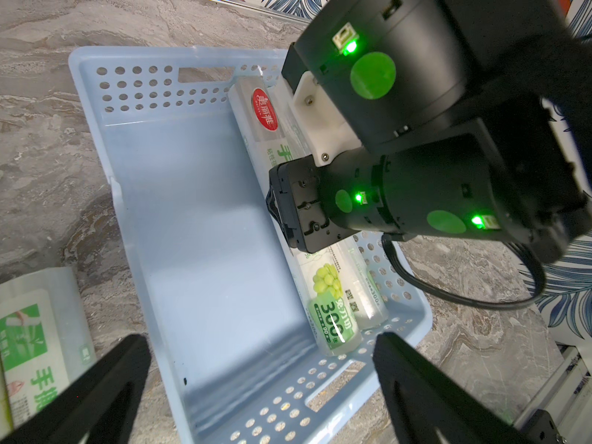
Is the basket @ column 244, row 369 leftwards compared to the claw?
Yes
Horizontal alignment with the plastic wrap roll @ column 47, row 352 requires moving which way, left or right? Reply in plain English.
Easy: left.
how far forward along the gripper's pointing direction is the basket relative to the finger tips
Reply in plain English.
Roughly 3.6 inches ahead of the tips.
gripper pushed 4 inches where it points... still short of the plastic wrap roll @ column 47, row 352?
No
